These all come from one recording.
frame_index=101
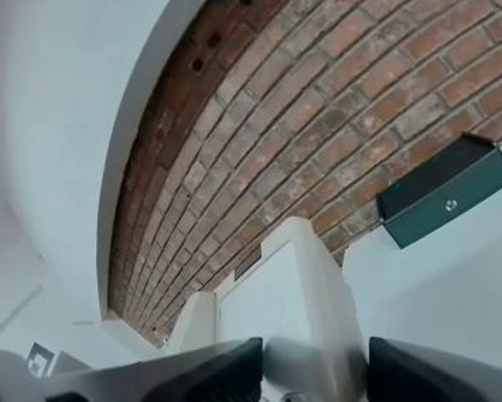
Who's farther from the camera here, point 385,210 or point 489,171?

point 385,210

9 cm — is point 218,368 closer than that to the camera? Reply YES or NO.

YES

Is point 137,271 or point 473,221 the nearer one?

point 473,221

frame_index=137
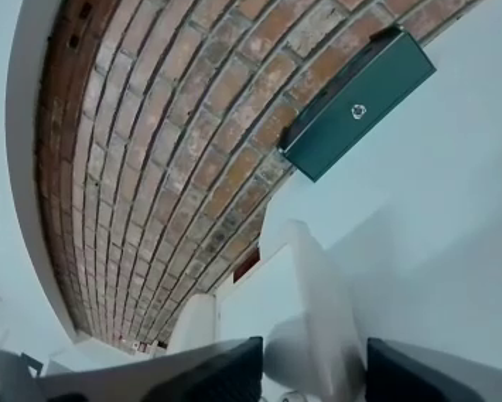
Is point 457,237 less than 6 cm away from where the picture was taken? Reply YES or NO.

NO

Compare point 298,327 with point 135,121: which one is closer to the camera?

point 298,327

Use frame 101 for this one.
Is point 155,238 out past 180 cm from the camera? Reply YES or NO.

NO

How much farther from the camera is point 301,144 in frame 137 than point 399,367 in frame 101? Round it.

26 cm

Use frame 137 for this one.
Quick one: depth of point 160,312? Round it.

101 cm

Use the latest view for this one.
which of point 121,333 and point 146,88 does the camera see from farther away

point 121,333

